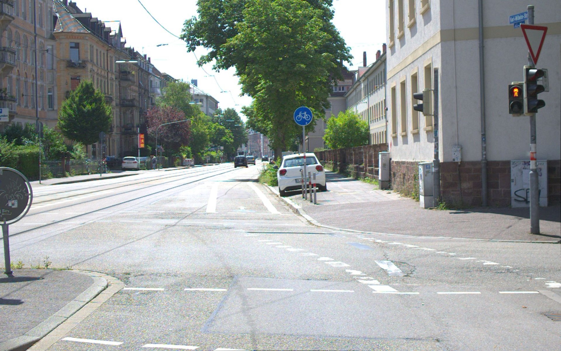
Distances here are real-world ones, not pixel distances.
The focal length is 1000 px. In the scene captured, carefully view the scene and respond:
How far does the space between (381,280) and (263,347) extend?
4516mm

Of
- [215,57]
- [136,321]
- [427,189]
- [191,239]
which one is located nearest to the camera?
[136,321]

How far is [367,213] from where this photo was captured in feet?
79.7

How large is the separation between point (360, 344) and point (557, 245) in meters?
9.43

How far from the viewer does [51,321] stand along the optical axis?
9060 mm

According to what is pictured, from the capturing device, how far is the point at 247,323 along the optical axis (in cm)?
911

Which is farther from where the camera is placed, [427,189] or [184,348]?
[427,189]

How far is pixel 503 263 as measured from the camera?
44.9 feet

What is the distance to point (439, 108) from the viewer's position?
84.9ft

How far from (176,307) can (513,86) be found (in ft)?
47.7

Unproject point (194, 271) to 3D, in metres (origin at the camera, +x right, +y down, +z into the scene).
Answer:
(-1.08, 1.26, 12.79)

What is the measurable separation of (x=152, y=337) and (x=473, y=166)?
15.7m

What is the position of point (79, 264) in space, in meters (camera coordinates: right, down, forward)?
(-2.65, 1.22, 13.32)

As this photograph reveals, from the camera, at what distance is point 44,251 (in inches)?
615

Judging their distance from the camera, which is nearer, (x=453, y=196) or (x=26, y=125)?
(x=453, y=196)

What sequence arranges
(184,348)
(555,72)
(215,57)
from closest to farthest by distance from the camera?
(184,348), (555,72), (215,57)

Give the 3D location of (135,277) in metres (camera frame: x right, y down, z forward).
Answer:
(-1.74, 1.27, 12.13)

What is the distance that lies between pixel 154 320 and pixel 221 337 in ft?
3.79

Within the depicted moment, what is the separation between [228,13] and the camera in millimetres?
59823

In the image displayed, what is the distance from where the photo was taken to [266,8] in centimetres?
5205

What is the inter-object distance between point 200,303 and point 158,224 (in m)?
11.5

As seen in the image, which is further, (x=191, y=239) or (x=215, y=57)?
(x=215, y=57)

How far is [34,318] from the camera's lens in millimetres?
9210
